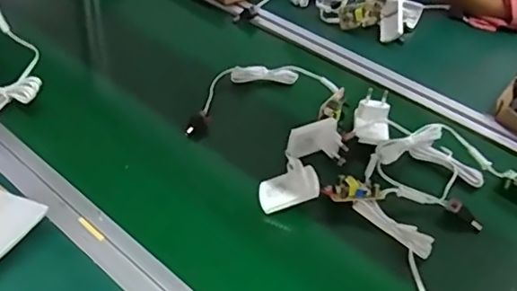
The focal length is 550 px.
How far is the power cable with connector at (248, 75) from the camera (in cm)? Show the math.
Endpoints: (190, 117), (344, 94)
Actual size ≈ 19.2 cm
Size in the image = sqrt((344 - 190)^2 + (117 - 94)^2) = 156 px
Depth = focal length * actual size / size in the image = 550 * 19.2 / 156 = 67.7 cm
